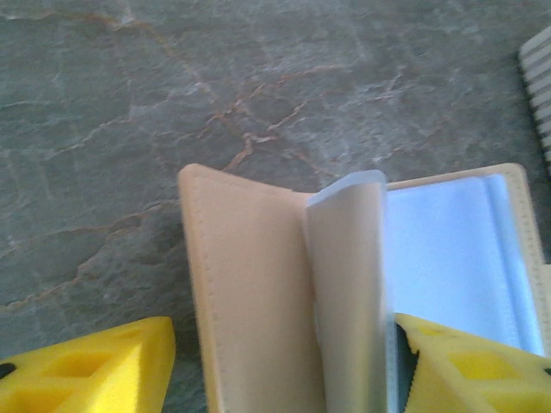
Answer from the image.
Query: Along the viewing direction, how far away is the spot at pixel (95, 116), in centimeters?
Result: 12.0cm.
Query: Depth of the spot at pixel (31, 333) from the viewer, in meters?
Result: 0.100m.
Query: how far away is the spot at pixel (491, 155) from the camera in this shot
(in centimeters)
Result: 20.5cm.
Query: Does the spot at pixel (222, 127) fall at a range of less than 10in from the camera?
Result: Yes.
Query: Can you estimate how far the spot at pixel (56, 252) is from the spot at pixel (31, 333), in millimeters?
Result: 24mm.
